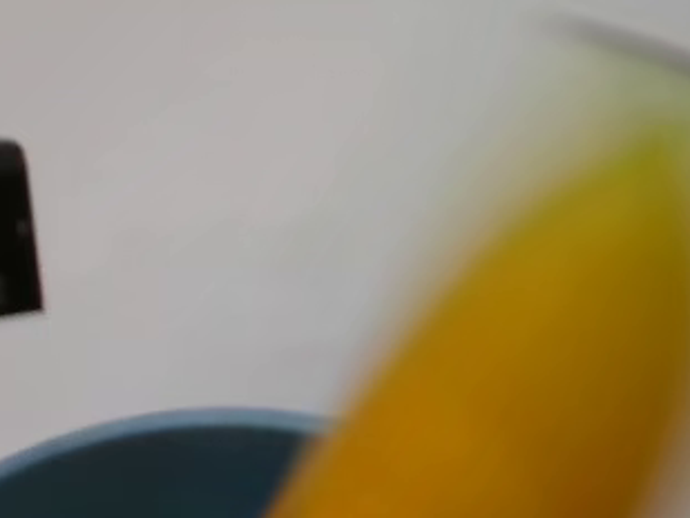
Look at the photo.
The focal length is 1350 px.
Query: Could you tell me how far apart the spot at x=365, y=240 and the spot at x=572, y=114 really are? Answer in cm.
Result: 7.6
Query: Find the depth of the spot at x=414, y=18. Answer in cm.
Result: 43.6
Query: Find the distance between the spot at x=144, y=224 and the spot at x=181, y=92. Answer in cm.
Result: 5.7
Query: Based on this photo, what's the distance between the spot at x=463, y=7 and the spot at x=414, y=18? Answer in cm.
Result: 1.6
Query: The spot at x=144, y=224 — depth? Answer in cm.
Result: 38.4
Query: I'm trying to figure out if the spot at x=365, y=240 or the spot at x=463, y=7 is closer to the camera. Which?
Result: spot at x=365, y=240
